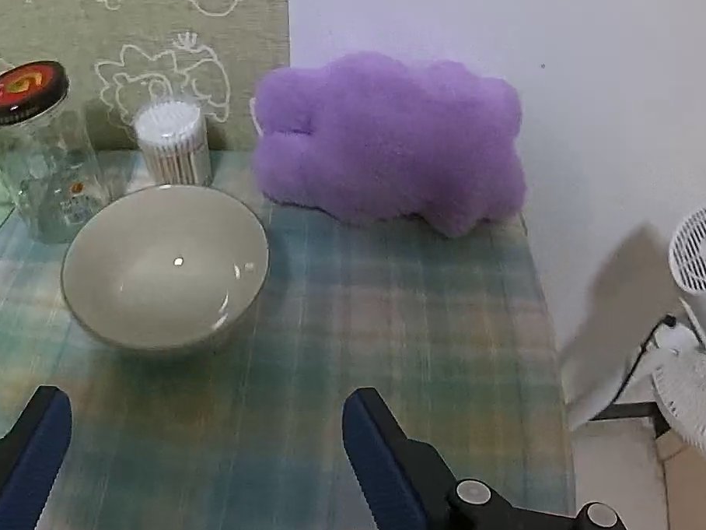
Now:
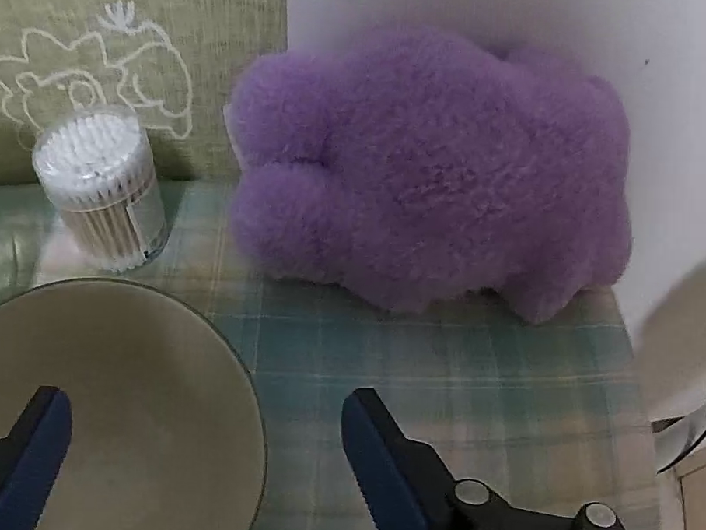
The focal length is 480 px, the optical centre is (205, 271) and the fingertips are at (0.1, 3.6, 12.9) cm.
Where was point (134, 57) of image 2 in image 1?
[193, 67]
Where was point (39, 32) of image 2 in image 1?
[133, 47]
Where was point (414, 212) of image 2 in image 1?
[364, 162]
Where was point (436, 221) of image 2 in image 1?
[378, 167]
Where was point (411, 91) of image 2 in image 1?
[363, 89]
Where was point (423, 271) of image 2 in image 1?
[371, 199]
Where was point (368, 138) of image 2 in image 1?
[337, 118]
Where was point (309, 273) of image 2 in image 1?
[300, 199]
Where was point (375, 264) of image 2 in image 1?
[340, 195]
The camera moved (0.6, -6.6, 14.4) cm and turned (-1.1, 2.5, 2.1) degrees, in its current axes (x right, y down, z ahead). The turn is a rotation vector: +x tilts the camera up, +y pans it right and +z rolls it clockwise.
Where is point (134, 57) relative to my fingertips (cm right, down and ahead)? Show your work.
Same point in image 1: (193, 67)
Lens distortion: too large to triangulate
Depth by eye ≈ 24.3 cm
Right of the camera ≈ -3.9 cm
Down from the camera ≈ -11.7 cm
From the fingertips = (right, down, depth) - fingertips = (-3.9, -11.7, 24.3) - (0.1, 3.6, 12.9) = (-4.0, -15.3, 11.4) cm
Between the fingers? no
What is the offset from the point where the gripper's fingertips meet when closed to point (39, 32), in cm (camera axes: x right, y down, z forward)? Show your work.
Same point in image 1: (133, 47)
Lens distortion: too large to triangulate
Depth by eye ≈ 23.3 cm
Right of the camera ≈ -9.3 cm
Down from the camera ≈ -13.3 cm
From the fingertips = (right, down, depth) - fingertips = (-9.3, -13.3, 23.3) - (0.1, 3.6, 12.9) = (-9.4, -16.9, 10.4) cm
Between the fingers? no
